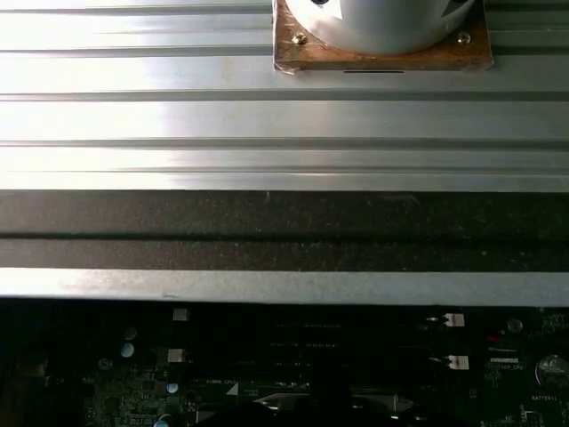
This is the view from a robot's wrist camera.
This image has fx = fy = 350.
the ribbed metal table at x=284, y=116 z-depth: 25.5 cm.
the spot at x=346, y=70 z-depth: 26.1 cm.
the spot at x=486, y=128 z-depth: 25.0 cm.
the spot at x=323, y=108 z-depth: 25.6 cm.
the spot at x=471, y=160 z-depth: 24.5 cm.
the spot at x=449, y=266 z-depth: 5.7 cm.
